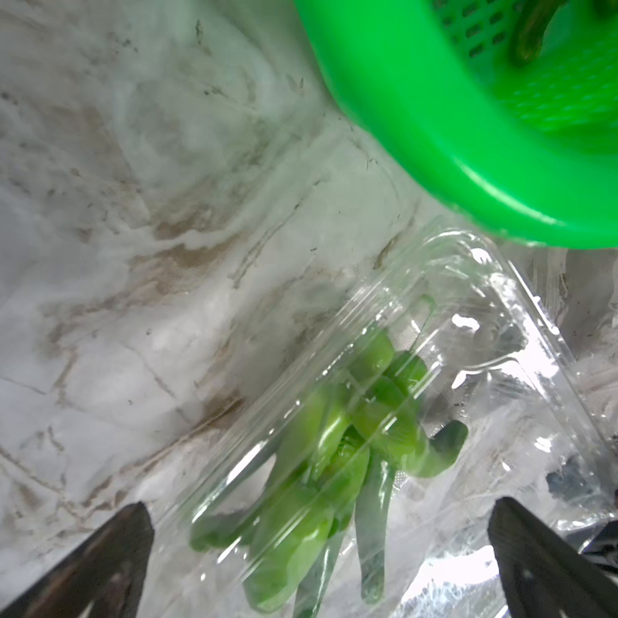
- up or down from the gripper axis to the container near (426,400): down
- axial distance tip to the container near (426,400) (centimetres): 8.1
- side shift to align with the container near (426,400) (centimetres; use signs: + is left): -5.4
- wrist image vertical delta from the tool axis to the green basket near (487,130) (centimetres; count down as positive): -8.8
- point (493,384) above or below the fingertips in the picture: above
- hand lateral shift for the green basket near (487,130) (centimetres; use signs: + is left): -2.6
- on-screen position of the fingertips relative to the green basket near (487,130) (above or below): below
